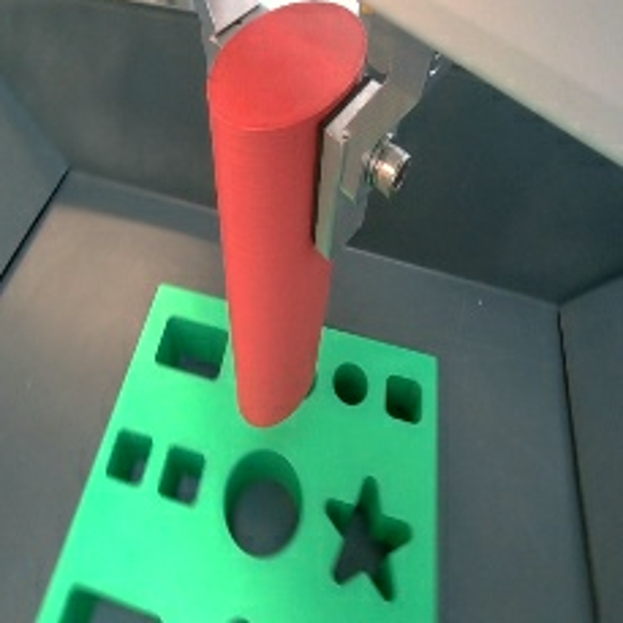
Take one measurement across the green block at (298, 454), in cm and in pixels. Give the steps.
Real span ≈ 23.3 cm
Edges: (99, 454), (436, 454)
Span in the image = 436 - 99 = 337 px
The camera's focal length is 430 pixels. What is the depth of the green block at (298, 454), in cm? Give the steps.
Depth = focal length × real span / span in the image = 430 × 23.3 / 337 = 29.7 cm
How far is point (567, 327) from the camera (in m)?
0.383
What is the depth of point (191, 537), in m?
0.268
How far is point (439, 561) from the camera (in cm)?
30.5
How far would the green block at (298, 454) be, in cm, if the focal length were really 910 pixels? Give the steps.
Depth = focal length × real span / span in the image = 910 × 23.3 / 337 = 62.9 cm
